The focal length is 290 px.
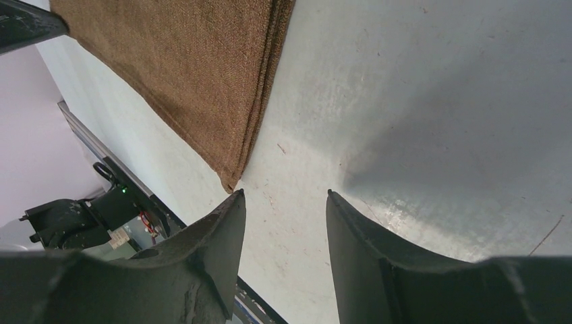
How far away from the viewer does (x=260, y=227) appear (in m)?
0.244

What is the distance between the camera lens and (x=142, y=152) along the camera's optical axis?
37.5 cm

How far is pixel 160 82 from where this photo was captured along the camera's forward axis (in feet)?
0.740

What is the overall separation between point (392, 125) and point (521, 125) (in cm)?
4.1

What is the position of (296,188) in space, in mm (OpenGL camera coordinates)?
(5, -16, -180)

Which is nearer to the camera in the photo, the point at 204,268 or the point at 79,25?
the point at 204,268

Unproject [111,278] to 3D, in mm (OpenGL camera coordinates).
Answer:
(-25, -16, -41)

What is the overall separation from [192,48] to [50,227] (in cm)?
41.1

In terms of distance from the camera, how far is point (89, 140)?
0.587 metres

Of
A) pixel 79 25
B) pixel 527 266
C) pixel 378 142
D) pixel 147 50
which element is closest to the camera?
pixel 527 266

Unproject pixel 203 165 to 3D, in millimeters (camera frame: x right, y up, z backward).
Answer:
(-76, -3, -260)

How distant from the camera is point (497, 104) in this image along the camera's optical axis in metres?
0.087

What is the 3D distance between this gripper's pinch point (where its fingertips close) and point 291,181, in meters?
0.031

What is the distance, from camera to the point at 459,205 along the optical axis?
0.112m

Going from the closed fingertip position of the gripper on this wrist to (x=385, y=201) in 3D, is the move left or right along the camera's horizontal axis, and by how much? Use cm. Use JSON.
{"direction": "right", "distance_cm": 4.7}

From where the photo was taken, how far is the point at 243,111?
0.546 ft

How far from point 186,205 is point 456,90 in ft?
1.087

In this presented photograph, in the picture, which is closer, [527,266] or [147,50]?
[527,266]

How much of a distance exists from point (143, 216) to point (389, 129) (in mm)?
517

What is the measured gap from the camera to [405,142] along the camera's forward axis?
0.114 m

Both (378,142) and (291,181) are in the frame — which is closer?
(378,142)

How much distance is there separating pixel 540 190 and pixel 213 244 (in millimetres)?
102

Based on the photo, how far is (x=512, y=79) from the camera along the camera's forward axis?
81 millimetres

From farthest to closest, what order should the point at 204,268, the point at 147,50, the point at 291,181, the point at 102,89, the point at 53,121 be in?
the point at 53,121, the point at 102,89, the point at 147,50, the point at 291,181, the point at 204,268

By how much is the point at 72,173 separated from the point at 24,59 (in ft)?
0.970

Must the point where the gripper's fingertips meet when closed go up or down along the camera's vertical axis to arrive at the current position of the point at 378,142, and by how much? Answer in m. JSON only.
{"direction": "up", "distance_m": 0.025}

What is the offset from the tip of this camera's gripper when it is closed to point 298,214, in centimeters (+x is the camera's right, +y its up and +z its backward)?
(0.8, -1.8, -4.5)
